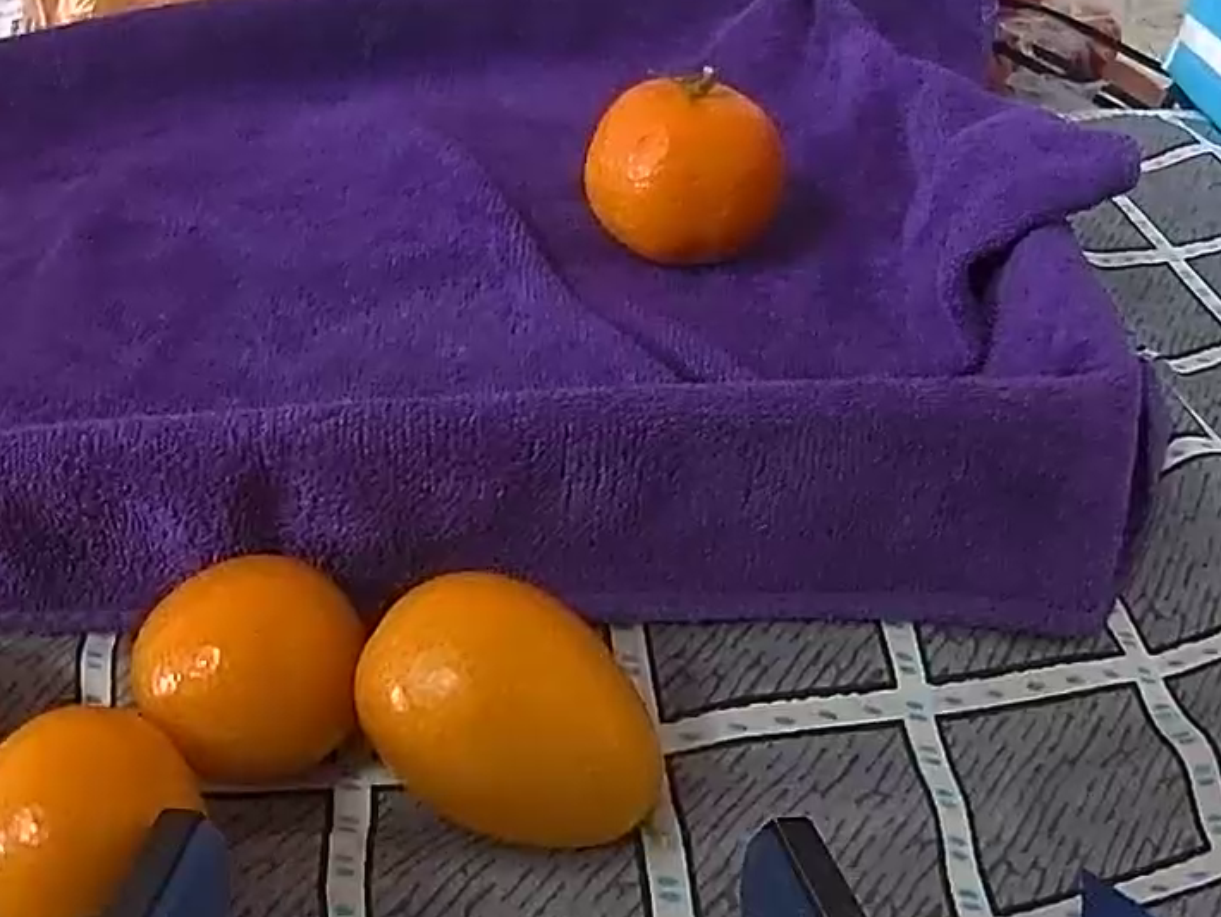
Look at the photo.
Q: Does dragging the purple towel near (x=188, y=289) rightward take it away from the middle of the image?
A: no
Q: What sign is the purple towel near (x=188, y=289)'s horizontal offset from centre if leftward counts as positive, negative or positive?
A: positive
